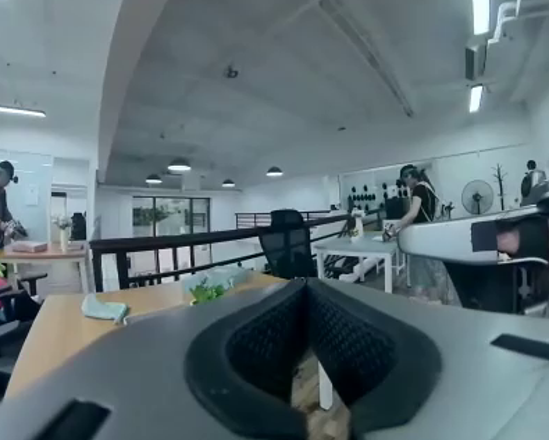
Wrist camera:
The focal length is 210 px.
Operator: How long would a straight line from point [462, 18] to point [266, 57] be, in feet?
Robot: A straight line from point [462, 18] to point [266, 57] would be 10.0 ft long.
Operator: How far does point [121, 63] lie from the point of view of this shot, in feet?
Robot: The camera sees point [121, 63] at a depth of 3.5 ft.
Operator: Which of point [420, 130] and point [462, 18] is at the front, depth-wise?
Robot: In this photo, of point [420, 130] and point [462, 18], the one closer to the camera is point [462, 18].
